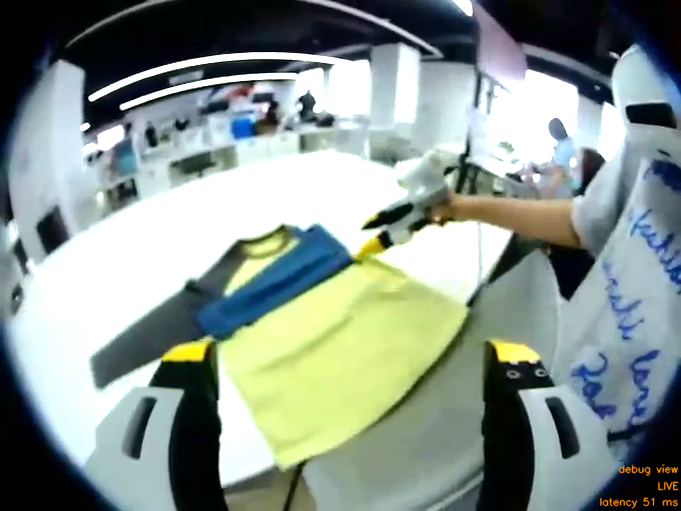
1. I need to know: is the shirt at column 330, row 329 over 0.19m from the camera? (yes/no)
yes
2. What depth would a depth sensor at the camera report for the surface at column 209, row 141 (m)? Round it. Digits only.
1.9
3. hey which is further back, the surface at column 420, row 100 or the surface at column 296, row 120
surface at column 420, row 100
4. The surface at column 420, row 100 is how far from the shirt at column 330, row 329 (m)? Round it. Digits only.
5.2
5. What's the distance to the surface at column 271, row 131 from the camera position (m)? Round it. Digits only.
2.3
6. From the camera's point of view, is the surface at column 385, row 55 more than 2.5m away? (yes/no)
yes
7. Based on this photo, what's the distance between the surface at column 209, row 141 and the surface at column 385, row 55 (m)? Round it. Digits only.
3.6
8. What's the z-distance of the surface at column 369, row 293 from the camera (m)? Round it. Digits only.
0.4
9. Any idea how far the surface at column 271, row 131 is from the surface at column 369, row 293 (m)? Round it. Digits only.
2.6
